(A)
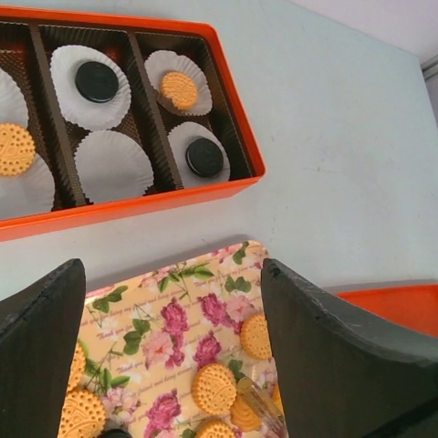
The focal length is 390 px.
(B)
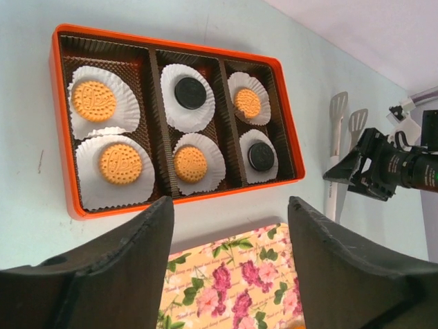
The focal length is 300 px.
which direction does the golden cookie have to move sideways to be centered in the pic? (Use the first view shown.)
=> Right.
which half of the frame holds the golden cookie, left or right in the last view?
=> Left.
